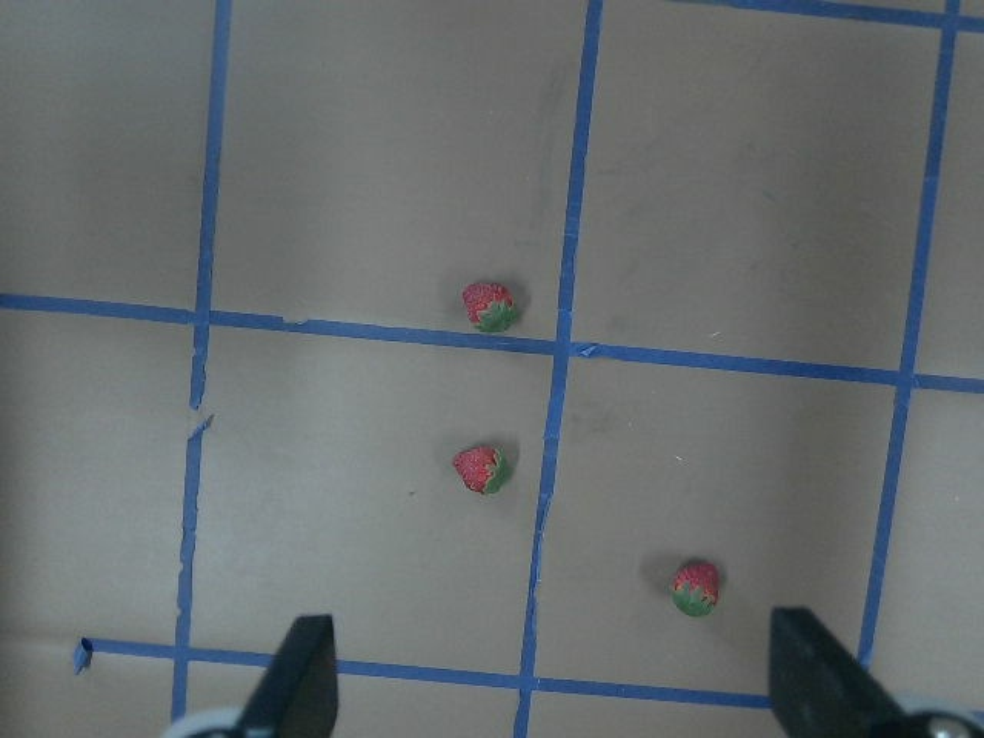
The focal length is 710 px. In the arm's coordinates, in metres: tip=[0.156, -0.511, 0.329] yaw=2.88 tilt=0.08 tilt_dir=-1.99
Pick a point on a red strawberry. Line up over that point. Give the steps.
Red strawberry: pixel (489, 306)
Spot straight below the gripper: (511, 445)
Offset right in the picture ≈ -0.013 m
Offset up in the picture ≈ 0.093 m
Picture right, in the arm's axes = (cos(yaw), sin(yaw)) = (cos(2.88), sin(2.88)) = (-0.966, 0.259)
Picture up, in the arm's axes = (-sin(yaw), cos(yaw)) = (-0.259, -0.966)
Move = offset right × picture right + offset up × picture up = -0.013 × (-0.966, 0.259) + 0.093 × (-0.259, -0.966) = (-0.012, -0.093) m
New position = tip + move = (0.156, -0.511) + (-0.012, -0.093) = (0.144, -0.604) m
Length of the move = √((-0.012)² + (-0.093)²) = 0.094 m
Lined up already (within 0.02 m)? 0.094 ≥ 0.02, so no
